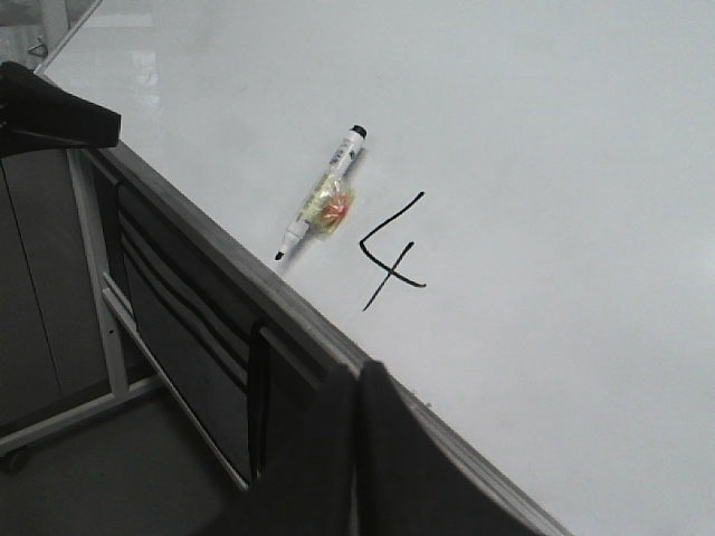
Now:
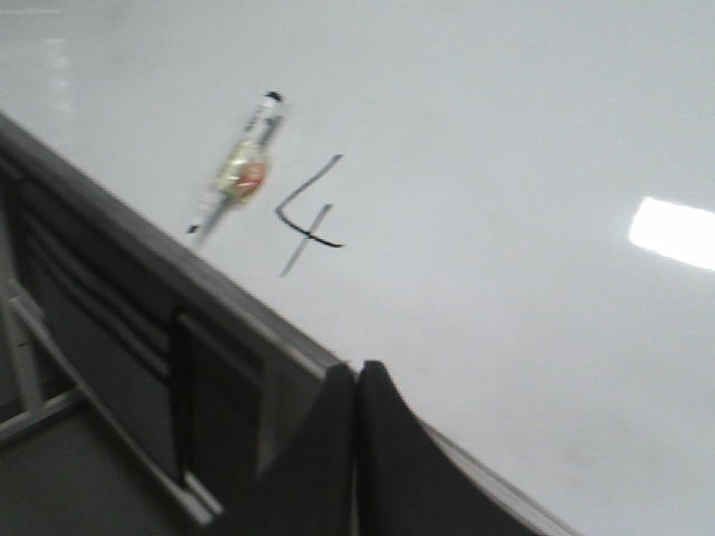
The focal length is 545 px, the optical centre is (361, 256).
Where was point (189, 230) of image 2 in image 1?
[276, 257]
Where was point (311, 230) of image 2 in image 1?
[392, 267]
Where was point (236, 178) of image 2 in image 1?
[321, 209]
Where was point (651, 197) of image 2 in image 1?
out of view
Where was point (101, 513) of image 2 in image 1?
[174, 494]
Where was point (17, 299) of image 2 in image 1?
[108, 291]
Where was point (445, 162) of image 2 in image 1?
[532, 207]
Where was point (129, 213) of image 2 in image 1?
[219, 235]
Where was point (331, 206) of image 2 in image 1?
[413, 243]
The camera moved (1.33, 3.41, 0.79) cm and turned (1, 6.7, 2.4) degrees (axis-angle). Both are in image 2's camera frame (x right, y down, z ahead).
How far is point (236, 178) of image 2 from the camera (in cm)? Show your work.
Same point in image 1: (321, 209)
Lens distortion: small
Corrected for the turn = (321, 209) rotated by (-1, -6.7, -2.4) degrees = (254, 221)
Shift in y = 221 - 178 = 43 px
Pixels from centre = 221 - 256 = -35 px
Depth = (focal length × move down - pixels from centre × move ahead) / shift = (545 × 3.41 - (-35) × 0.79) / 43 = (1858.45 - (-27.65)) / 43 = 1886.1 / 43 = 43.9 cm
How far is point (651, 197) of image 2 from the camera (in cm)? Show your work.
Same point in image 1: out of view, so can't triangulate
Estimated depth ≈ 31.3 cm
